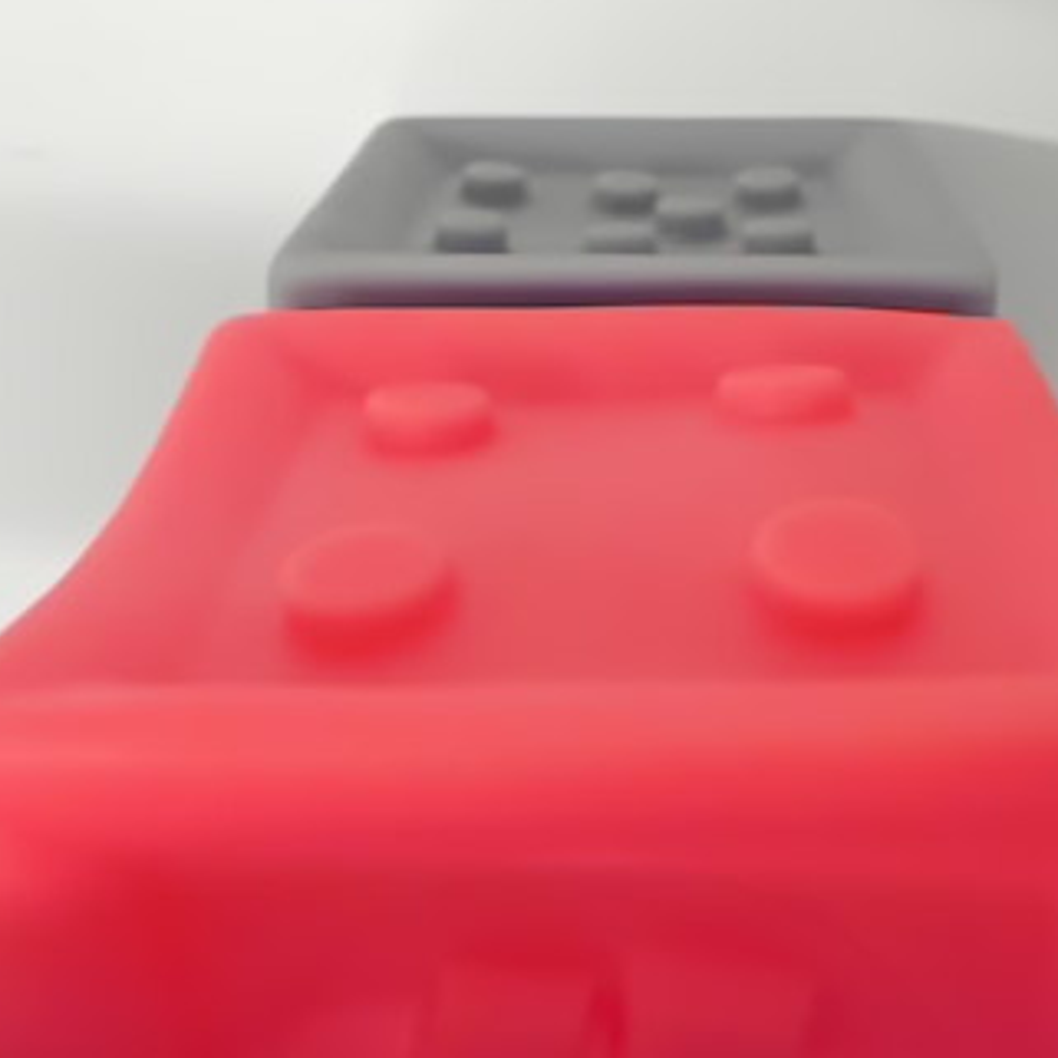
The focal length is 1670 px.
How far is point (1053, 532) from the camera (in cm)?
8.3
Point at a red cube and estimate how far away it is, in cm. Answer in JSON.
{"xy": [542, 697], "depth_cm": 6.9}
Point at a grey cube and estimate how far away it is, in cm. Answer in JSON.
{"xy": [453, 209], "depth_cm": 14.2}
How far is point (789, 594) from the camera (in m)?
0.07
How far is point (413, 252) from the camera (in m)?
0.13
